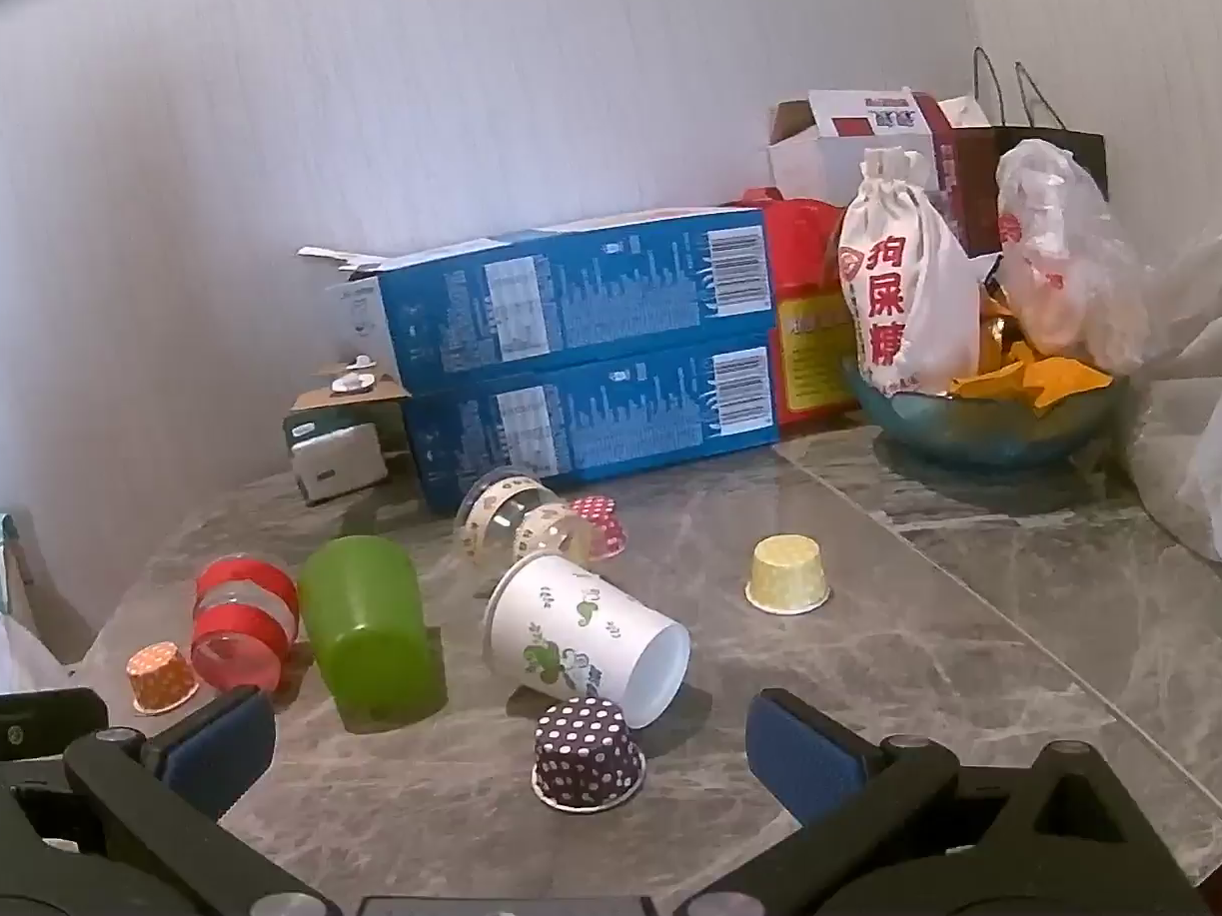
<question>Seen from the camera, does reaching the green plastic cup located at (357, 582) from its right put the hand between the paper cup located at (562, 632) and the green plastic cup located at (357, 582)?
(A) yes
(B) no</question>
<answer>(A)</answer>
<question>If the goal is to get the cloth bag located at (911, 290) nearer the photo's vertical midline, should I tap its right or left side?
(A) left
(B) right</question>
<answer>(B)</answer>
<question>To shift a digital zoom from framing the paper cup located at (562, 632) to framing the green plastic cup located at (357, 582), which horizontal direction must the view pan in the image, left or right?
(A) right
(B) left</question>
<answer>(B)</answer>
